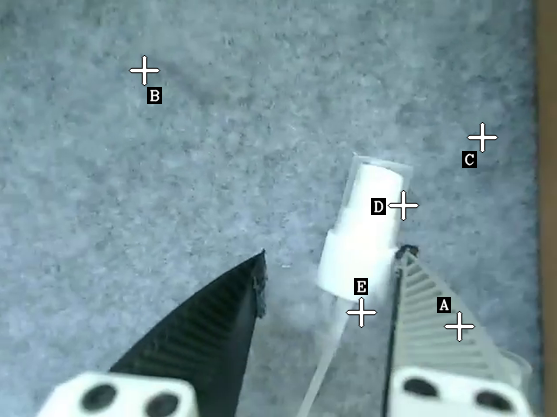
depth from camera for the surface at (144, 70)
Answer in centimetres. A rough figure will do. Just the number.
13
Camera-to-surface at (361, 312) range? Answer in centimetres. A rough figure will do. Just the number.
14
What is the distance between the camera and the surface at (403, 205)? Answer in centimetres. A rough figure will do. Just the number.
13
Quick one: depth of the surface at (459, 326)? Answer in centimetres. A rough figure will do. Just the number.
9
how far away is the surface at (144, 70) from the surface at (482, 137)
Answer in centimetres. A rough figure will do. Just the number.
11
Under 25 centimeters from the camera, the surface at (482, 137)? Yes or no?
yes
